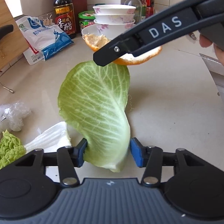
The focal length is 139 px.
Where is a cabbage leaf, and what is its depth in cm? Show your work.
Pixel: (93, 102)
Opposite edges: (62, 116), (126, 116)
Apparent size = 126 - 62 = 64 px
Actual size: about 7.3 cm
Depth = focal length * actual size / apparent size = 139 * 7.3 / 64 = 15.9 cm
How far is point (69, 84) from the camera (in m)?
0.160
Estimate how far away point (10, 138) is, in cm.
14.0
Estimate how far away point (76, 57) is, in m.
0.325
